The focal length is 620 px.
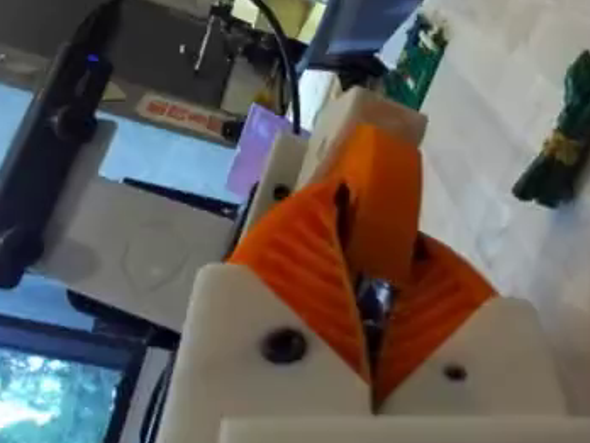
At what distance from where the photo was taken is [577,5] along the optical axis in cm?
41.1

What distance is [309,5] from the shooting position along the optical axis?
2516 millimetres

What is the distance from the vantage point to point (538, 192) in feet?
1.21

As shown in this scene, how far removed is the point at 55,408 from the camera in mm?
3453

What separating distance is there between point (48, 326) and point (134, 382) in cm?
55.5

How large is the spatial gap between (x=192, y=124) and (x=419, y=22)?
2.93m

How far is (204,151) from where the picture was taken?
358.1 centimetres

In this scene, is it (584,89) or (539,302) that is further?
(539,302)

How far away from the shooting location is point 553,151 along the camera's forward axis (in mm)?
359

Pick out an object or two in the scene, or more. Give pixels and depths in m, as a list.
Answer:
- green vegetable (577,131): 0.351 m

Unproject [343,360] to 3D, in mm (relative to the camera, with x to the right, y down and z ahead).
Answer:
(11, 31, 141)

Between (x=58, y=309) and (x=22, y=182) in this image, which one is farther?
(x=58, y=309)

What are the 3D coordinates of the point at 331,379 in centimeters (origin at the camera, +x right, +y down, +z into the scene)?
(0.8, 3.4, 13.6)

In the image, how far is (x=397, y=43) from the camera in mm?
1044

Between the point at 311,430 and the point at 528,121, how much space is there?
0.39 meters

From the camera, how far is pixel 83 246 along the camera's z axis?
31.6 cm

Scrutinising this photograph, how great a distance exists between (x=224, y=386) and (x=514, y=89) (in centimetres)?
41.3

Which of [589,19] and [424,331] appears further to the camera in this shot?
[589,19]
